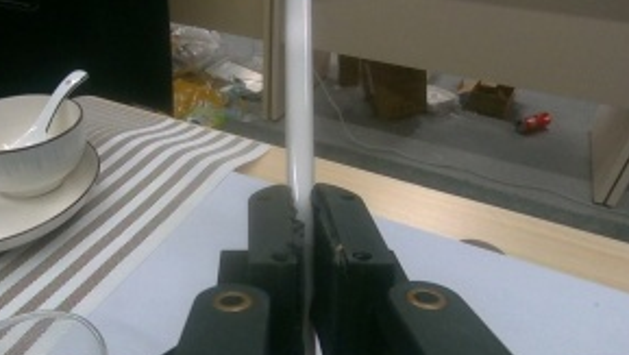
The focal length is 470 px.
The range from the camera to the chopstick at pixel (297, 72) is 0.1 m.
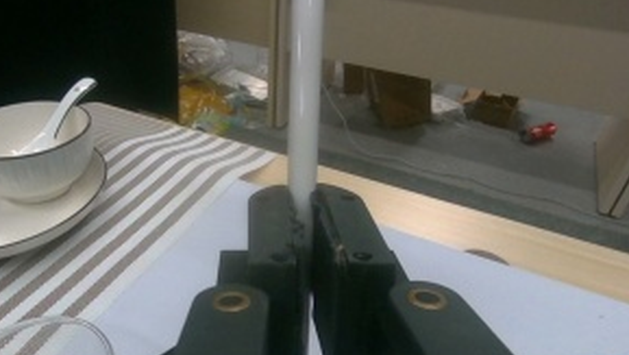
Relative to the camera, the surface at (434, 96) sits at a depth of 2.2 m.
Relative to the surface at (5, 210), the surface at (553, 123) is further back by 1.8 m.
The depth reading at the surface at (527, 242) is 0.5 m.
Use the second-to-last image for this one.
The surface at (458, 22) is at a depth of 1.5 m.
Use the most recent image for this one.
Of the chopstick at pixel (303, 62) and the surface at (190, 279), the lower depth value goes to the chopstick at pixel (303, 62).
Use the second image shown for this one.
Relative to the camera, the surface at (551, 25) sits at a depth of 1.4 m.
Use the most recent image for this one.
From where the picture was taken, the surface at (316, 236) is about 0.1 m away.
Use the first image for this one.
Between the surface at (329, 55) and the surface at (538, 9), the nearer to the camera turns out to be the surface at (538, 9).
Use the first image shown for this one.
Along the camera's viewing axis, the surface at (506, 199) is 1.7 m out.
